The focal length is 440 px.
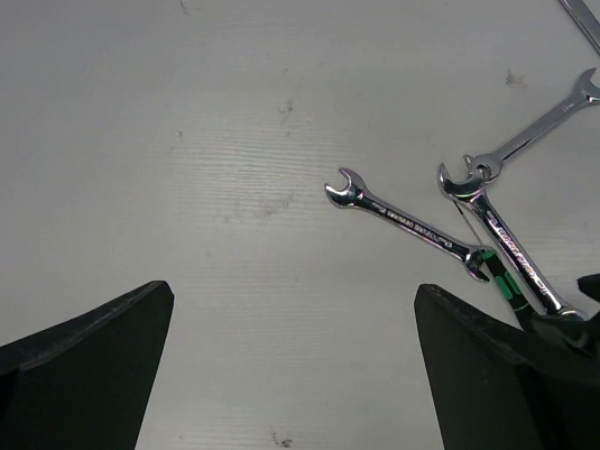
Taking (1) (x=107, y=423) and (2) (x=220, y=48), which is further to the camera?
(2) (x=220, y=48)

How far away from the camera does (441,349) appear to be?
122 mm

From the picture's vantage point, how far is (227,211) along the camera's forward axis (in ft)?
1.202

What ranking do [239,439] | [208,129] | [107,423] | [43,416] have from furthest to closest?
[208,129]
[239,439]
[107,423]
[43,416]

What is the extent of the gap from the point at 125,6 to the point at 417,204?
30.9 cm

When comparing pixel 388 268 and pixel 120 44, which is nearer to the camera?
pixel 388 268

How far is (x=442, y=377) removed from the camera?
12.0 centimetres

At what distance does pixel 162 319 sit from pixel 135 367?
0.079 feet

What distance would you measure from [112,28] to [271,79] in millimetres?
149

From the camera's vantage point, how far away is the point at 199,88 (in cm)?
38.1

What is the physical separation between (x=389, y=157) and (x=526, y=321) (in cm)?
16.9

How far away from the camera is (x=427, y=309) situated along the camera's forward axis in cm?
13.5

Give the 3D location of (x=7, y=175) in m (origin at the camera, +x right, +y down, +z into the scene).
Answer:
(-0.251, -0.042, 0.379)

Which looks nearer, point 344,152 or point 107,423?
point 107,423

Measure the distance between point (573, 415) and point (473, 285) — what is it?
308mm

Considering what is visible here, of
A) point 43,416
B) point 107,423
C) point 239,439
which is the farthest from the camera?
point 239,439

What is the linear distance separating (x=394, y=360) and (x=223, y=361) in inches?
5.38

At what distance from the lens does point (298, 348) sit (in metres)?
0.349

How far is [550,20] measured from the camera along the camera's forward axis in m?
0.377

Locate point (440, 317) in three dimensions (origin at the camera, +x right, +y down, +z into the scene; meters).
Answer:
(0.040, 0.026, 0.123)

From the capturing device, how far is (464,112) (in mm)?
369

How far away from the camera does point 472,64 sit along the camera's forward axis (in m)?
0.374

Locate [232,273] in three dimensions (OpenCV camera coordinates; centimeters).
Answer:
(-5.5, 4.0, 35.9)
